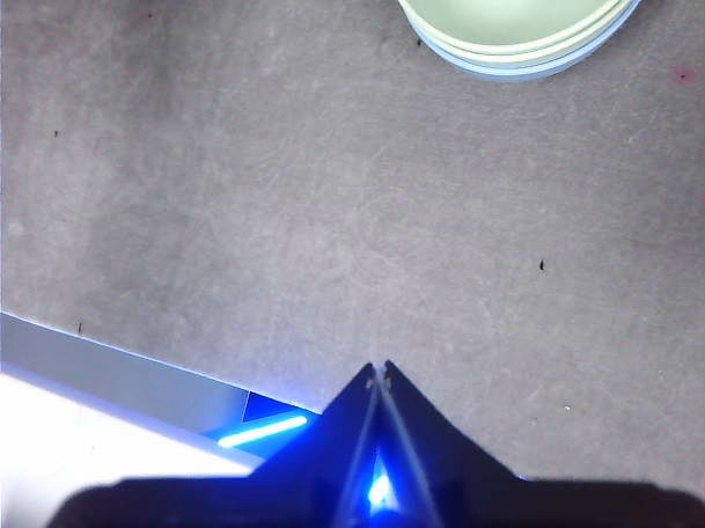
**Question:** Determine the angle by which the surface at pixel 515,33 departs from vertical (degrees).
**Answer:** 75

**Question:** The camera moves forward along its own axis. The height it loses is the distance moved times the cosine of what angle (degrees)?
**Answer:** 19

